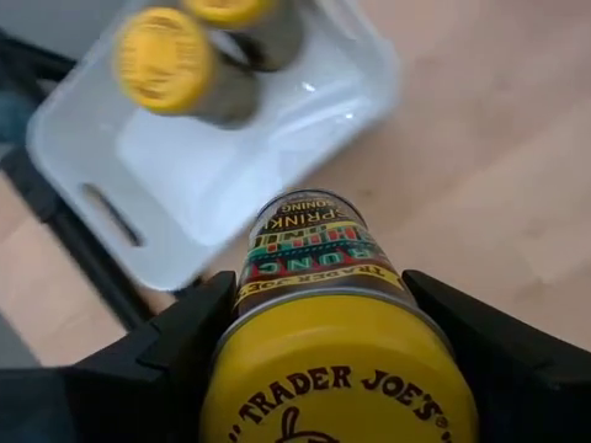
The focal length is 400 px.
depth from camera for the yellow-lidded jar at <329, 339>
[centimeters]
6.2 cm, roughly.
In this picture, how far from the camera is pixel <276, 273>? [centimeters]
Maybe 8.6 cm.
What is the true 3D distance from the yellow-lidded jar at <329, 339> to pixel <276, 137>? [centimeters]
24.9 cm
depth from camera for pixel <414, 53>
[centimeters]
Roughly 27.5 cm.
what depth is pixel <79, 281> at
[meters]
It's 0.342 m away.
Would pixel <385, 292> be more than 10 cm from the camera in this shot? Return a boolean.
false
